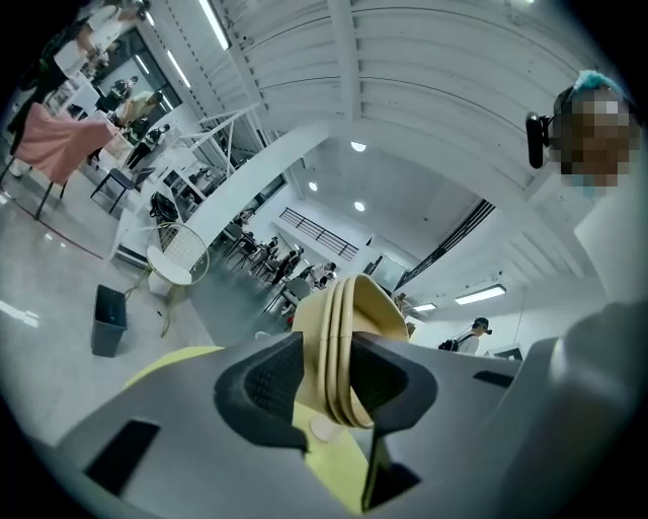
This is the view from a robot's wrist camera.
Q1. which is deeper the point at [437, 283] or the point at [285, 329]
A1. The point at [437, 283].

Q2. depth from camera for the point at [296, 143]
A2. 1.46 m.

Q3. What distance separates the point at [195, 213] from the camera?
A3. 1.13 m.

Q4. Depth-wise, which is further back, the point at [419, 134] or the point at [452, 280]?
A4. The point at [452, 280].

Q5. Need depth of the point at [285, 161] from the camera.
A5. 1.47 m.

